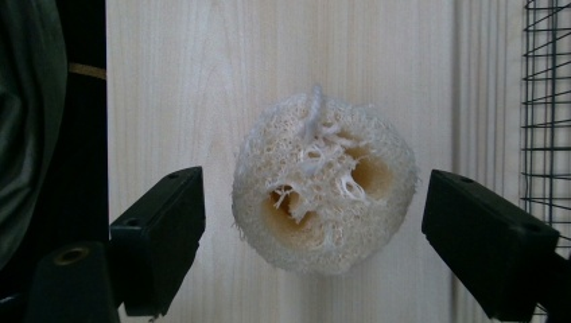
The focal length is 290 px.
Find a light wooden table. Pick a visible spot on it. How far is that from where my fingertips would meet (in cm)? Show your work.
Where the fingertips would meet: at (308, 178), depth ≈ 11.2 cm
Light wooden table: at (175, 81), depth ≈ 17.9 cm
Forward = object depth - fingertip depth = 17.9 - 11.2 = 6.7 cm
Right of the fingertips ≈ -7.6 cm
Down from the fingertips ≈ -5.6 cm
Distance = √(forward² + right² + down²) = √(6.7² + (-7.6)² + (-5.6)²) = 11.6 cm
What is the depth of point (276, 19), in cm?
17.4
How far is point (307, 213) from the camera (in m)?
0.098
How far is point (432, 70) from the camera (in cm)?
16.8
